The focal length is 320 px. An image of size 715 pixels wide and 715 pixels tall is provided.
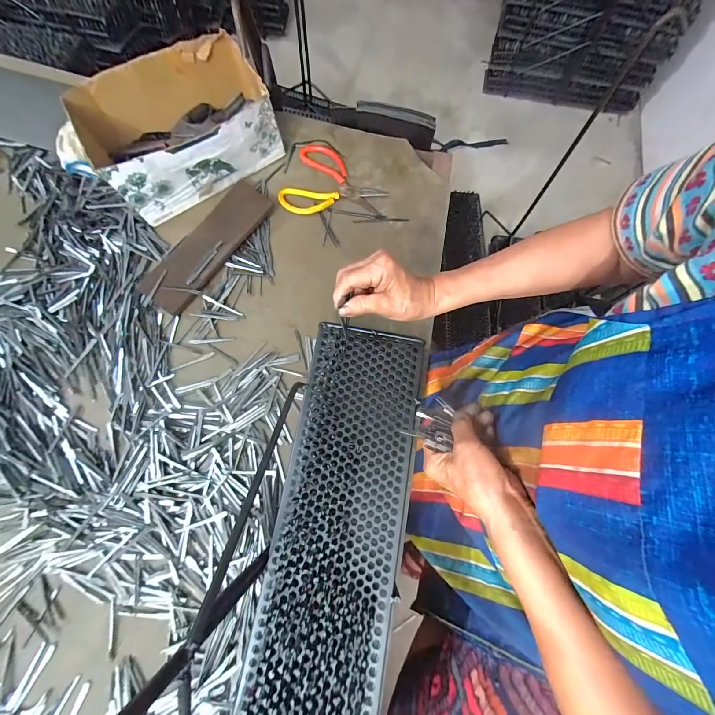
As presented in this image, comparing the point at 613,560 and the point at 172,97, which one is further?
the point at 172,97

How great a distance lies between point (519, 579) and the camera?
0.862ft

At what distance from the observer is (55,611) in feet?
1.303

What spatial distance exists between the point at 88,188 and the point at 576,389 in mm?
781

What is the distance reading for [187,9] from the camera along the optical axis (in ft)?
3.134

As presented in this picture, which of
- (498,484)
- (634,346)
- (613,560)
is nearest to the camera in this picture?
(613,560)

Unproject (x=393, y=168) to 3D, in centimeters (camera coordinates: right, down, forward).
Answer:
(6.8, -35.5, 60.3)

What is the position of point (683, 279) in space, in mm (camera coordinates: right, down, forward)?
(211, -50, 209)

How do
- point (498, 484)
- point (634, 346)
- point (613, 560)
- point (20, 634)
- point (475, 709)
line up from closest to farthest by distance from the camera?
point (613, 560), point (634, 346), point (498, 484), point (475, 709), point (20, 634)

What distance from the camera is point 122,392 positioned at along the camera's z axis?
18.69 inches

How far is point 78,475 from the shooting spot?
1.425ft

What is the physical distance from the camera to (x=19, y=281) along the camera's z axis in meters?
0.525

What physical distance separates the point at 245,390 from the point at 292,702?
34.9 centimetres

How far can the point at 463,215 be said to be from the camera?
3.610ft

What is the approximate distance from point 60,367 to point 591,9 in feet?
5.596

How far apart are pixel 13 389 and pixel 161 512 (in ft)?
0.949

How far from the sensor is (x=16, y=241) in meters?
0.555

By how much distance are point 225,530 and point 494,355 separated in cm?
42.6

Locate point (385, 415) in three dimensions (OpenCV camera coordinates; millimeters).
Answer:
(35, 74, 406)

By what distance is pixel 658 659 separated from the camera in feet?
0.593

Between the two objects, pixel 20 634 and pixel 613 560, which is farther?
pixel 20 634

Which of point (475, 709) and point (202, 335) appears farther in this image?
point (202, 335)

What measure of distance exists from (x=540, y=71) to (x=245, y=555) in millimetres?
1750
